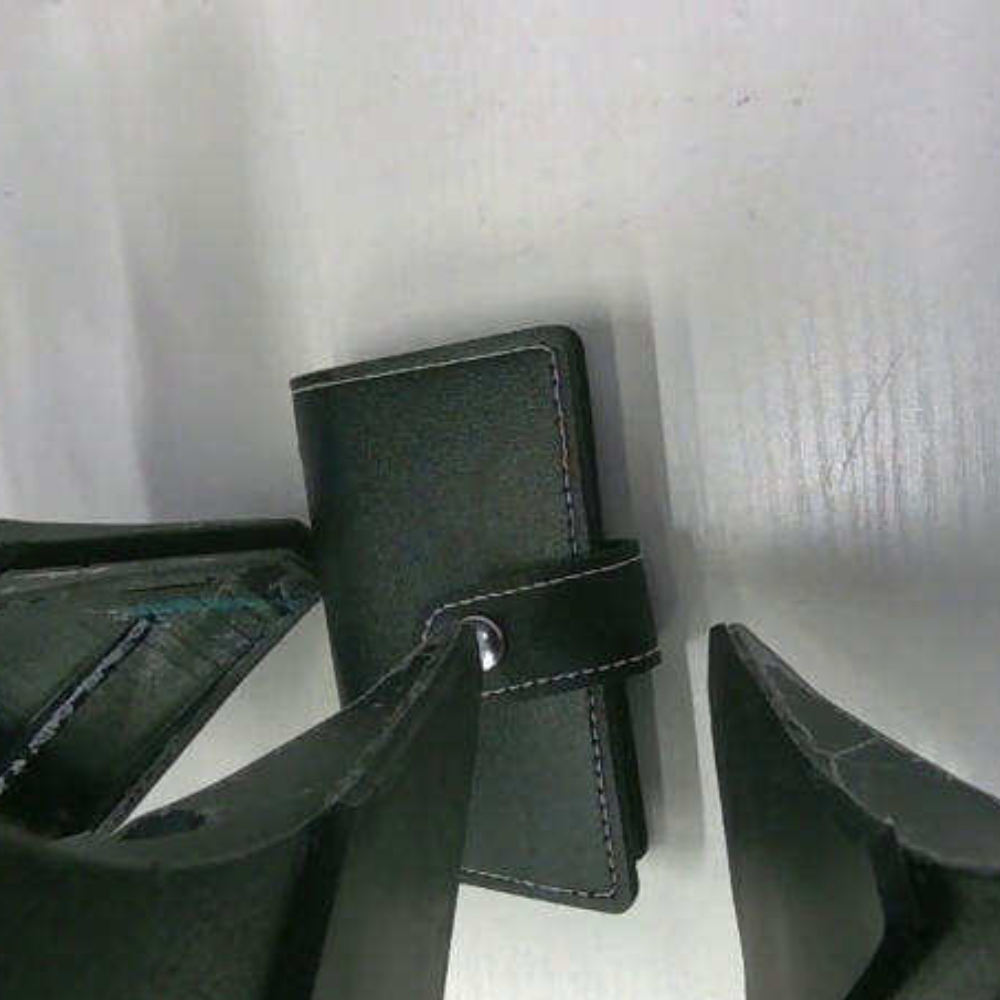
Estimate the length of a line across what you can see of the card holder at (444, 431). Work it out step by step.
True size: about 10.6 cm
Opposite edges: (437, 350), (542, 896)
Size in the image = sqrt((542 - 437)^2 + (896 - 350)^2) = 556 px
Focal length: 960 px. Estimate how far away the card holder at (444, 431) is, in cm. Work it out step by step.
Distance from the camera = focal length * true size / size in the image = 960 * 10.6 / 556 = 18.3 cm
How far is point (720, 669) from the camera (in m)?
0.13
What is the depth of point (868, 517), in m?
0.15
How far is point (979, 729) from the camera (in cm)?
14.3
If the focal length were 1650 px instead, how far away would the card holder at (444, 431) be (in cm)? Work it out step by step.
Distance from the camera = focal length * true size / size in the image = 1650 * 10.6 / 556 = 31.5 cm
